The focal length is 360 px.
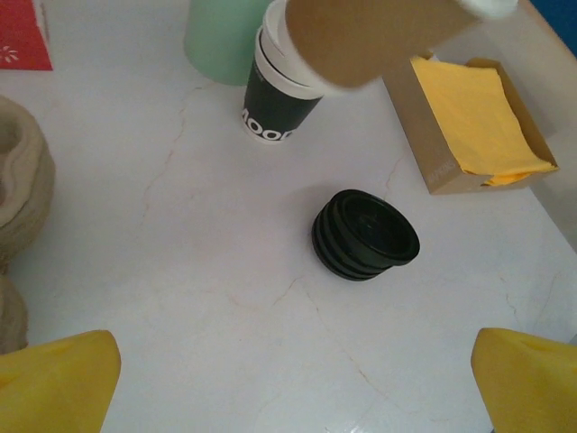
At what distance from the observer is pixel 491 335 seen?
0.086 meters

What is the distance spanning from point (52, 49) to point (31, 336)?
282 mm

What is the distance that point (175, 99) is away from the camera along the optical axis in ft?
1.275

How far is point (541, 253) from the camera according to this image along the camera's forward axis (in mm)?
508

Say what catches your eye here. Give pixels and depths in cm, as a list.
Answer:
- pulp cup carrier [22, 180]: 21.8 cm

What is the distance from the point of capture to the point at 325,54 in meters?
0.184

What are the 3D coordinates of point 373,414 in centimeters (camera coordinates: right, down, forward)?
(7.8, 18.4, 32.6)

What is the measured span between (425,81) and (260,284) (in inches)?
14.29

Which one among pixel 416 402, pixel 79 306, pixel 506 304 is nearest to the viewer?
pixel 79 306

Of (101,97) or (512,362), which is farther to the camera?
(101,97)

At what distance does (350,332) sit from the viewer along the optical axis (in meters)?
0.351

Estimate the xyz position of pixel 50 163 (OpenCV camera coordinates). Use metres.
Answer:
(-0.172, -0.038, 0.252)

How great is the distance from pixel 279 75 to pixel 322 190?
0.147 metres

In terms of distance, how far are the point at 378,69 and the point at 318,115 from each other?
0.282m

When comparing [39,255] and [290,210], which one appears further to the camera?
[290,210]

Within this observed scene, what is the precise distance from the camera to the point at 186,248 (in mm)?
326

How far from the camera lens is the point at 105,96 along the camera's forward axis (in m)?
0.359

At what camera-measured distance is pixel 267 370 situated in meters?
0.309
